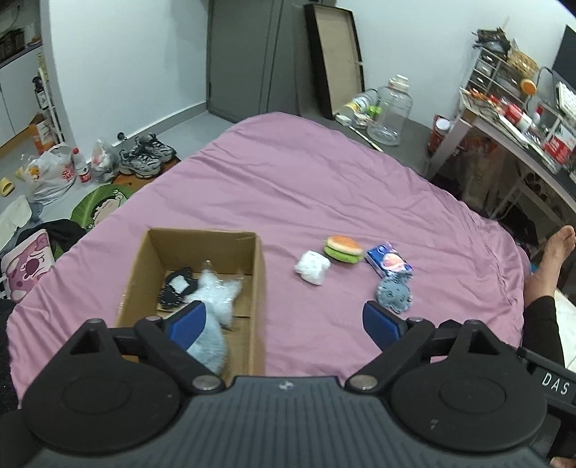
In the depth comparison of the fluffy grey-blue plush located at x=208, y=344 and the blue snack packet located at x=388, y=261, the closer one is the fluffy grey-blue plush.
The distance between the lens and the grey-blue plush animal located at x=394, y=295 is 36.7 centimeters.
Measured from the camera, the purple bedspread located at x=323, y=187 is 53.6 centimeters away.
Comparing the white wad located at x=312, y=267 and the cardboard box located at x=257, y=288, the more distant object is the white wad.
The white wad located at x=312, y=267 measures 4.5 centimeters across.
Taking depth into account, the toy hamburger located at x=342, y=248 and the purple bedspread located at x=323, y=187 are 18.2 centimeters apart.
